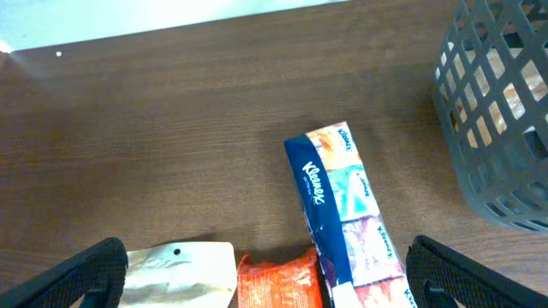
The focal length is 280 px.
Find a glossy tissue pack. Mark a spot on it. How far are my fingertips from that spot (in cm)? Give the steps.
Where the fingertips would meet: pixel (272, 253), depth: about 9.5 cm
Glossy tissue pack: pixel (362, 268), depth: about 24.1 cm
Ahead = object depth - fingertip depth = 24.1 - 9.5 = 14.6 cm
Right of the fingertips: about 7.7 cm
Down from the fingertips: about 6.5 cm
Total distance = sqrt(ahead^2 + right^2 + down^2) = sqrt(14.6^2 + 7.7^2 + 6.5^2) = 17.7 cm
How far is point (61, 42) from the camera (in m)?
0.51
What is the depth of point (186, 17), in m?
0.48
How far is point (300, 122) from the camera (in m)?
0.38
